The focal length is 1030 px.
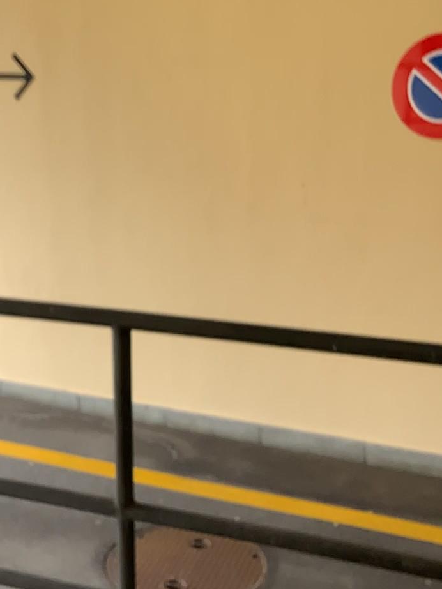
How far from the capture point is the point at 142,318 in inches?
84.1

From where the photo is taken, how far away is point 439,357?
1.94 meters

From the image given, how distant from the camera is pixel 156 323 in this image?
2170mm

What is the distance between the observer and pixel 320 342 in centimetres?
199
